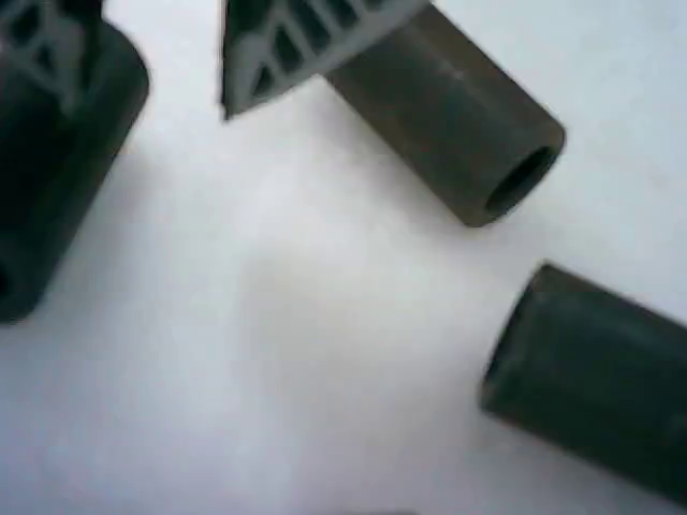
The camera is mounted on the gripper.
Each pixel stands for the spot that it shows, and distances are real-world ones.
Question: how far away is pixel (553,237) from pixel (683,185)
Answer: 0.037m.

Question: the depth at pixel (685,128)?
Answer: 0.130m.

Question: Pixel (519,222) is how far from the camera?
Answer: 0.150m.

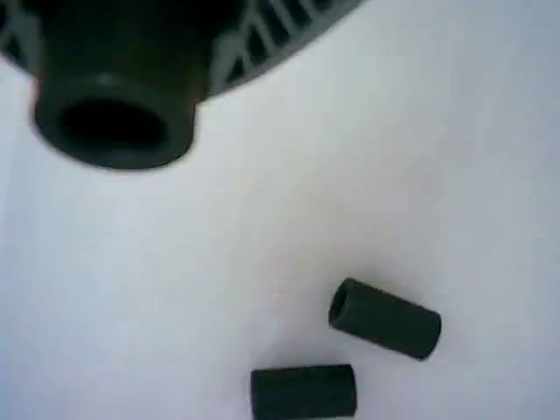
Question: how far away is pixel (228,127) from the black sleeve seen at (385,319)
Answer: 0.188m.

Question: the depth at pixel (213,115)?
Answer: 0.326m.

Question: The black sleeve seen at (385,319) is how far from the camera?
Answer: 0.238m.

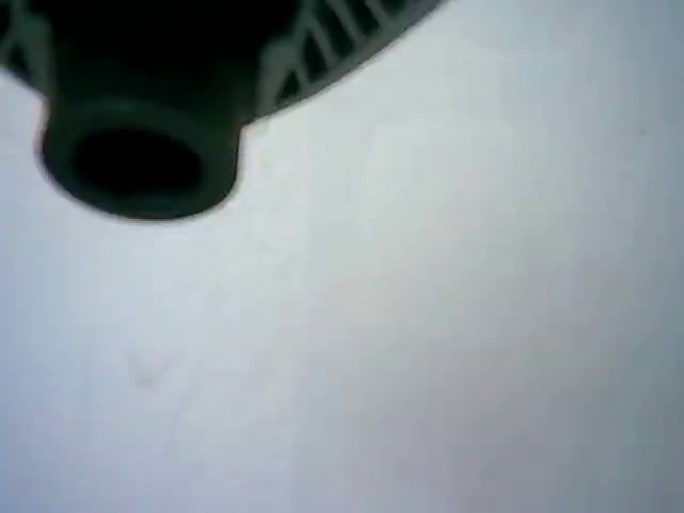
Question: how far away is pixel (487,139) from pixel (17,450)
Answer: 0.319m.

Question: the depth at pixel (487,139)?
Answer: 0.300m.

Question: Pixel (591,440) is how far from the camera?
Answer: 0.286m.

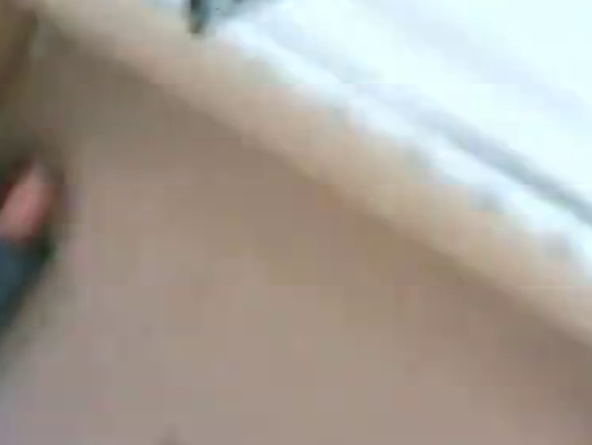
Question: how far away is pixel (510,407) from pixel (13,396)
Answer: 0.183m.

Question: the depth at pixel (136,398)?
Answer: 0.268m.

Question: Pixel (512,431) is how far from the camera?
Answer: 0.264m.

